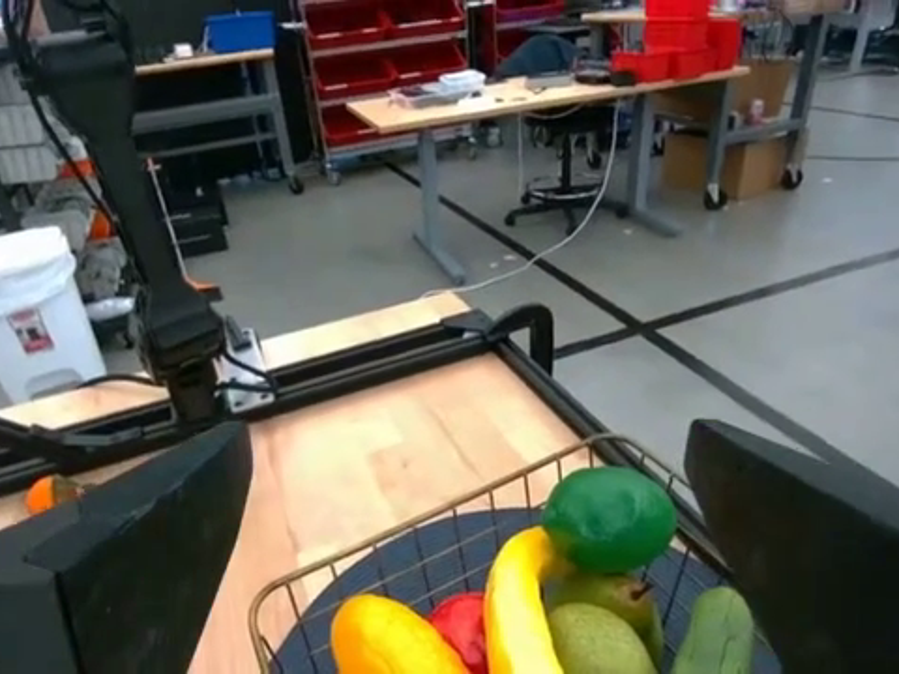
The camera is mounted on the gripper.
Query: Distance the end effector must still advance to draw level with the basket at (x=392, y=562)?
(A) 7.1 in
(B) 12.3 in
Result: B
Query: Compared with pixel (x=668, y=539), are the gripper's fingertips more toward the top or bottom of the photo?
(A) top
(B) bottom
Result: A
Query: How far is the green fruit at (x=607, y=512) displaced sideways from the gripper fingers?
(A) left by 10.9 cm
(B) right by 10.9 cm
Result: B
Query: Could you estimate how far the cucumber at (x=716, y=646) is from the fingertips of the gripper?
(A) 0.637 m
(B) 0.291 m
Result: B
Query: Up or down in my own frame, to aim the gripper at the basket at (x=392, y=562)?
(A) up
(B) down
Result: B
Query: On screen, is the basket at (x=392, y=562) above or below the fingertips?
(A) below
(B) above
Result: A
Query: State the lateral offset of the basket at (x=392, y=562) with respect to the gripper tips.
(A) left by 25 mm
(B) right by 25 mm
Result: A
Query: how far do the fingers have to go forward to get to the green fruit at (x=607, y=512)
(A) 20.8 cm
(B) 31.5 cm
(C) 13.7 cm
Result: A
